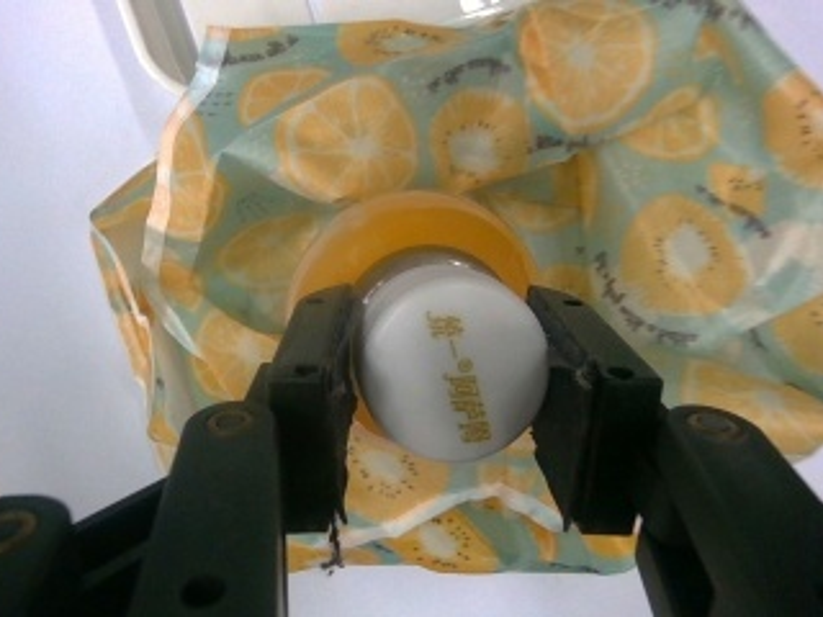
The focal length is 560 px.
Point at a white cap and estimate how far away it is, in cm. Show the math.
Position in the image: (453, 371)
Edge pixels: (358, 362), (546, 362)
Size in the image = 546 − 358 = 188 px
Real size ≈ 3.0 cm
Depth = focal length × real size / size in the image = 560 × 3.0 / 188 = 8.9 cm
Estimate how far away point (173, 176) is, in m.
0.190
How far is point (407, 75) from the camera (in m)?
0.182
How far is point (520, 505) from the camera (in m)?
0.203
